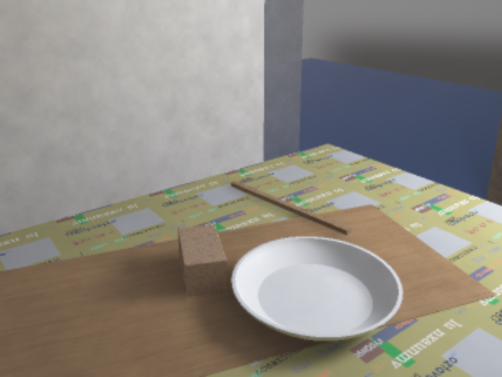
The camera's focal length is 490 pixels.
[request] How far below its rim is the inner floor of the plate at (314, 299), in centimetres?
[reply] 2.3 cm
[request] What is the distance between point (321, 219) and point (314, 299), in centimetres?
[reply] 18.9 cm
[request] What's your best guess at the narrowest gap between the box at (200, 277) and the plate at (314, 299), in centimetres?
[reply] 0.7 cm
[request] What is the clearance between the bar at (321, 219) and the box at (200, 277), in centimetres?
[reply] 16.5 cm
